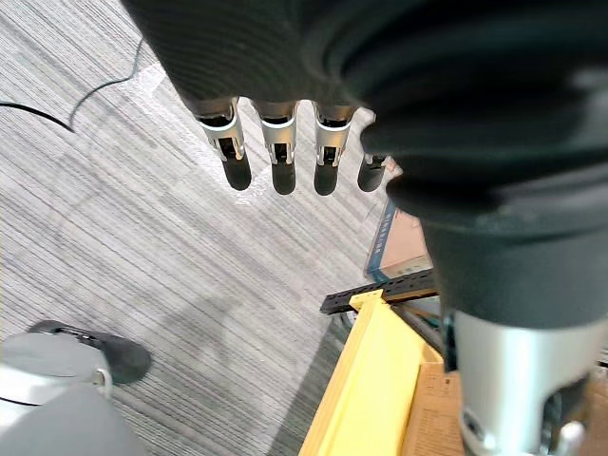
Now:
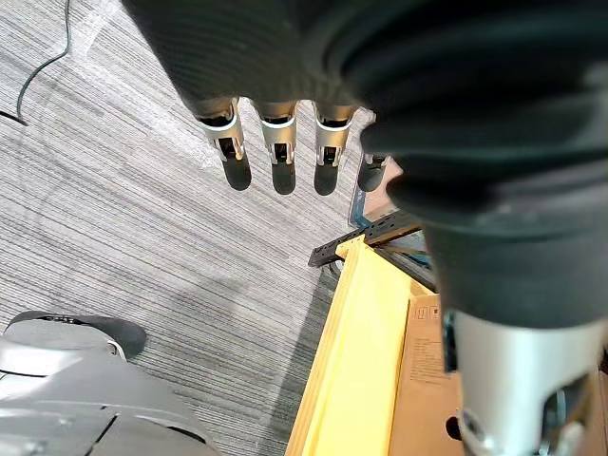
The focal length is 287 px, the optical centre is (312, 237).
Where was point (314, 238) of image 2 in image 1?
[329, 285]
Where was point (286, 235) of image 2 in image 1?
[302, 277]
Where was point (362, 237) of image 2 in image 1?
[379, 292]
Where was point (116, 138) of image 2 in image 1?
[164, 169]
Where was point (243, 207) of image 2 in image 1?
[266, 245]
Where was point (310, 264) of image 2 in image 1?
[321, 310]
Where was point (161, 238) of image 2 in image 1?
[186, 266]
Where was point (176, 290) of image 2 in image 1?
[188, 318]
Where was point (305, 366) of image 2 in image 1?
[302, 419]
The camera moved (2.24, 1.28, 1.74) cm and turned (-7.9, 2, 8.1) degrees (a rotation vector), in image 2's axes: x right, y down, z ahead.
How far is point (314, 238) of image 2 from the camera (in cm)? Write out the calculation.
In image 1: (329, 285)
Lens distortion: small
Corrected for the turn = (329, 285) rotated by (7.9, -2, -8.1) degrees = (323, 243)
Shift in x = 323 - 314 = 9 px, too small to triangulate
Depth ~ 76.6 cm
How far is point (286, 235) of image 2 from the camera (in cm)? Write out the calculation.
In image 1: (302, 277)
Lens distortion: small
Corrected for the turn = (302, 277) rotated by (7.9, -2, -8.1) degrees = (295, 239)
Shift in x = 295 - 286 = 9 px, too small to triangulate
Depth ~ 72.5 cm
